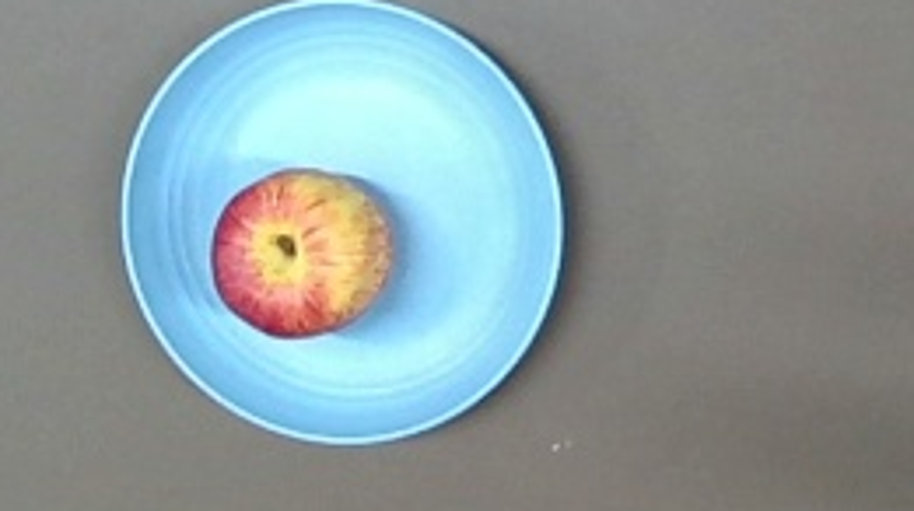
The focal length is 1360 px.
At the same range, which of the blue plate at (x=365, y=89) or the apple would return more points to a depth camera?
The blue plate.
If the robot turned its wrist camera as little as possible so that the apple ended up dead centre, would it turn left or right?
Left.
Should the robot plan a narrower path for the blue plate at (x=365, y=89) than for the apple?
No.
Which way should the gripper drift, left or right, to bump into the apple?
Left.
